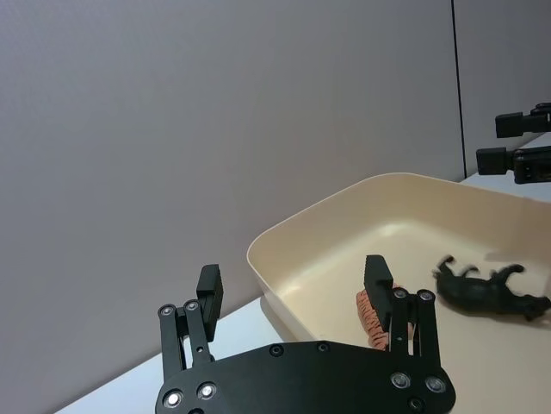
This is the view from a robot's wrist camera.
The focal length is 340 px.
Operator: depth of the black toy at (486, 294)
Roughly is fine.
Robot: ~0.30 meters.
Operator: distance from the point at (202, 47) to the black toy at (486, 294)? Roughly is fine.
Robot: ~0.34 meters.
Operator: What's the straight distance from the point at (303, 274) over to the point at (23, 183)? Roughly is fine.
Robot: ~0.30 meters.
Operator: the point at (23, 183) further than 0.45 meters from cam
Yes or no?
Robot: No.
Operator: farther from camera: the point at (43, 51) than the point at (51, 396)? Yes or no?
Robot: No.
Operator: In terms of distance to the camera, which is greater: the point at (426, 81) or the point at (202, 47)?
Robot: The point at (426, 81).
